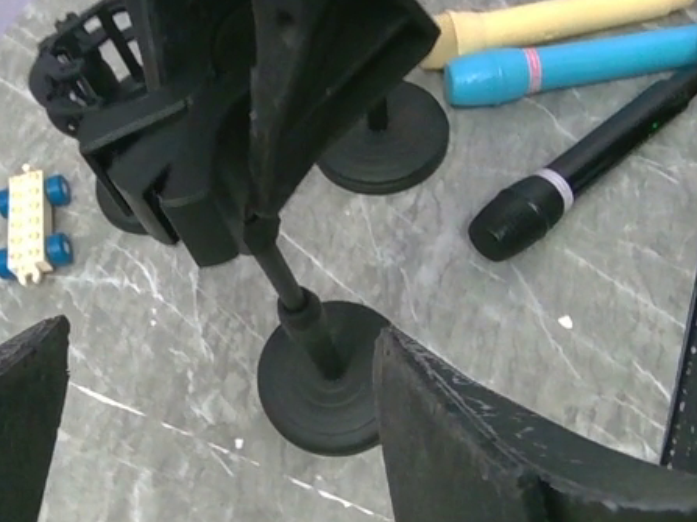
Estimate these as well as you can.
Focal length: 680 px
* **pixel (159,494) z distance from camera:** 45.6 cm
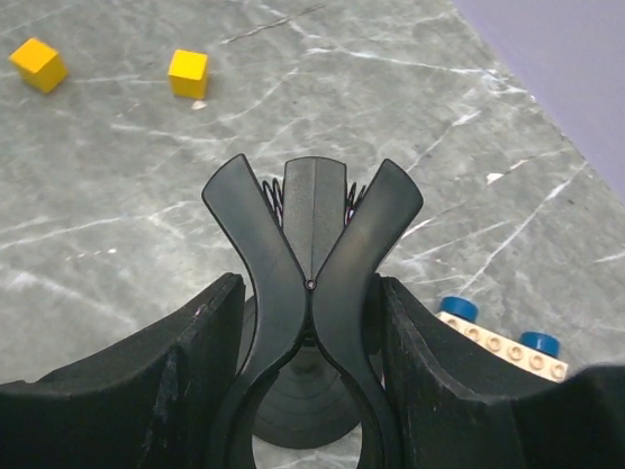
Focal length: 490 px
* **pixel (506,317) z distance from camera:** 36.8 cm
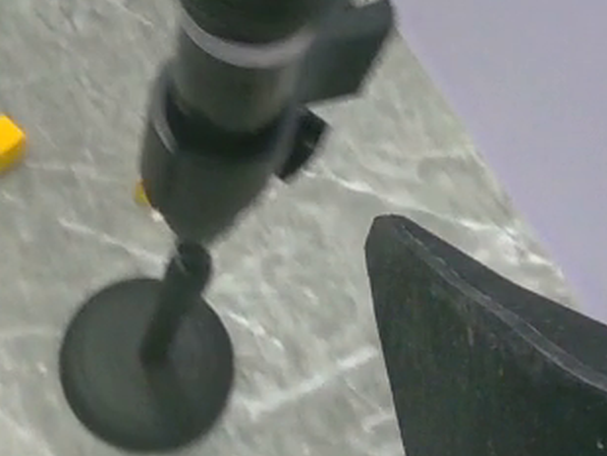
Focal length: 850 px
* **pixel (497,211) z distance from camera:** 69.1 cm
